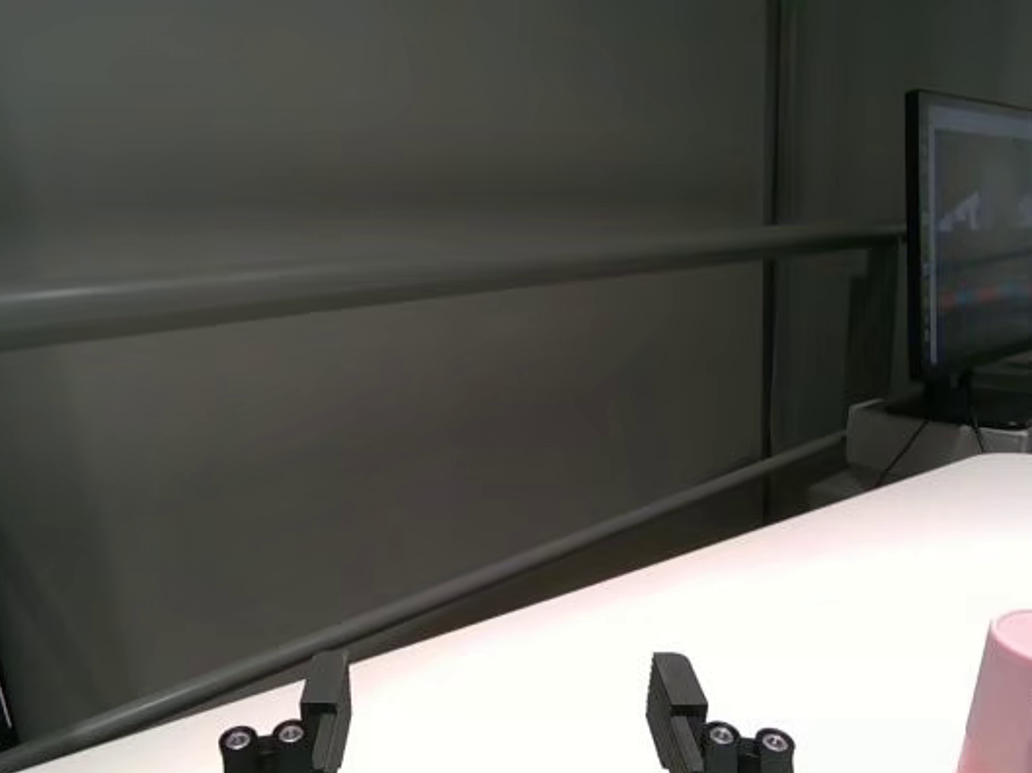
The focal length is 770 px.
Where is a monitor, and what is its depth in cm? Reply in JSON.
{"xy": [993, 166], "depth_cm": 111.6}
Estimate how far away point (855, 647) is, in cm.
45.8
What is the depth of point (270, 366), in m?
0.889
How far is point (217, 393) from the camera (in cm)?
85.7
